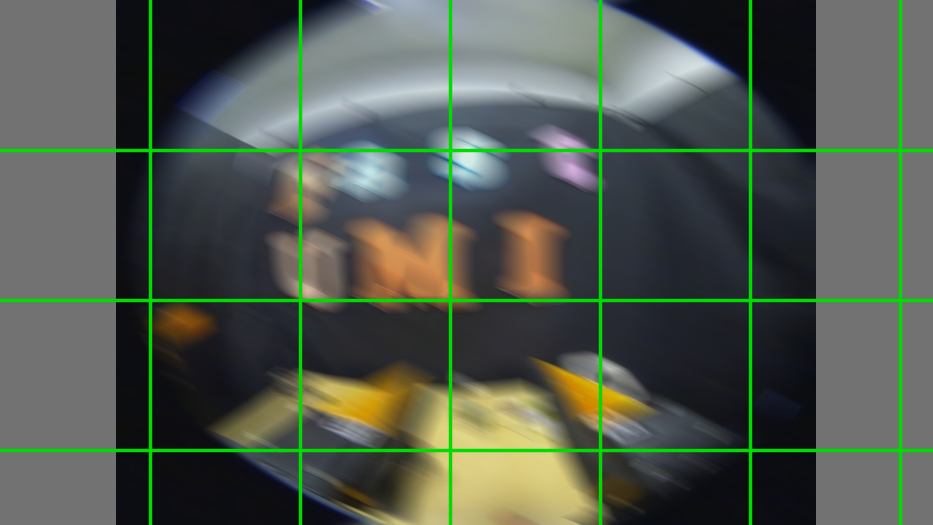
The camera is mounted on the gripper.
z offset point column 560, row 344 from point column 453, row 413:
188 millimeters.
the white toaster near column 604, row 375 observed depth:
436 millimeters.
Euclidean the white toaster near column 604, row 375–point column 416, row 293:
623 millimeters.
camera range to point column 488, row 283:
747 millimeters.
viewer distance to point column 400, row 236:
744 millimeters.
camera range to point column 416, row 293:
745 millimeters.
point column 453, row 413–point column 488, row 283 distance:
481 millimeters.
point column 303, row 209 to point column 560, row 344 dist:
1089 millimeters.
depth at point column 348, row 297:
728 millimeters.
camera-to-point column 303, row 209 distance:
683 millimeters.
